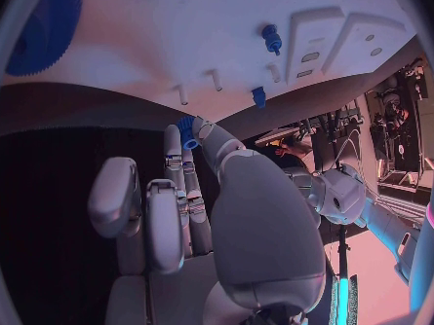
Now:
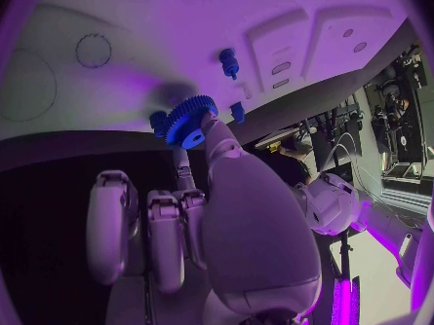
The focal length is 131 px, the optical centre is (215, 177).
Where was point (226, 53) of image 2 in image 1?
[270, 28]
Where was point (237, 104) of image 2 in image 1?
[259, 89]
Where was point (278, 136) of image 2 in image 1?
[278, 134]
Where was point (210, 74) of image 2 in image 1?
[247, 48]
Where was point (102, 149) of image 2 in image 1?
[110, 123]
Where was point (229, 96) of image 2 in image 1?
[256, 78]
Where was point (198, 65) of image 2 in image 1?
[241, 35]
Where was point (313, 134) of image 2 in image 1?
[313, 135]
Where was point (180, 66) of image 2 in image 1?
[225, 30]
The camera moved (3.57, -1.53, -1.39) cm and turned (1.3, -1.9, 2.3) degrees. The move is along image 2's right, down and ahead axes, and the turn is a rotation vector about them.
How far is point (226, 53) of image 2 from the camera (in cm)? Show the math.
Same point in image 1: (270, 28)
Lens distortion: too large to triangulate
Depth: about 9.1 cm
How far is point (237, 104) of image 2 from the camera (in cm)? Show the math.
Same point in image 1: (259, 89)
Lens distortion: too large to triangulate
Depth: about 19.4 cm
